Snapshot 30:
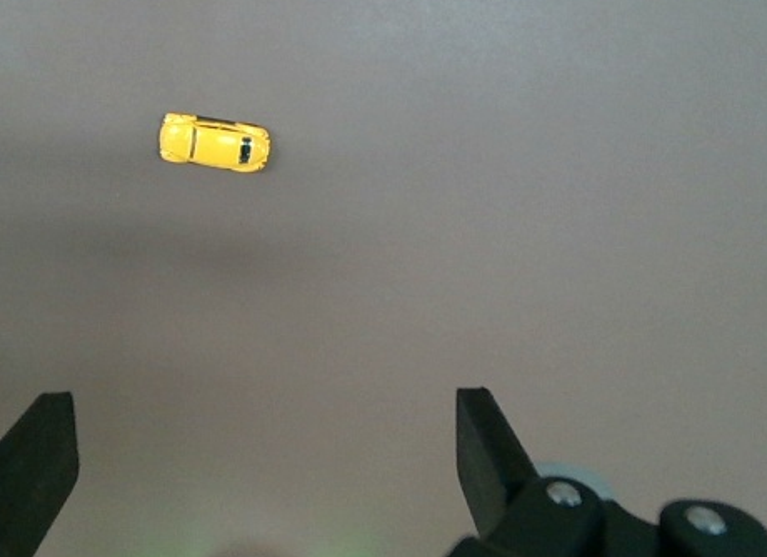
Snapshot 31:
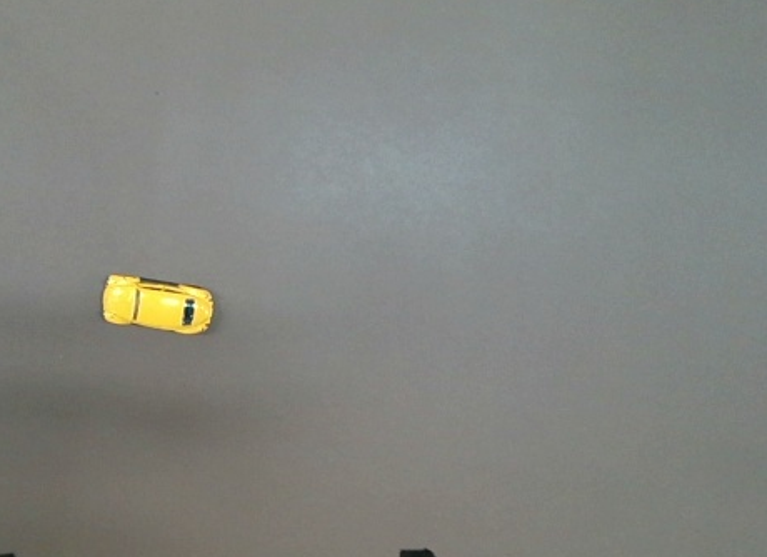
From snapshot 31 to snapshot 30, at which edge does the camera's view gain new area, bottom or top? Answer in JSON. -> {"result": "bottom"}
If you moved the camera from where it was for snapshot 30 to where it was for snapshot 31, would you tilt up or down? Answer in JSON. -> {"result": "up"}
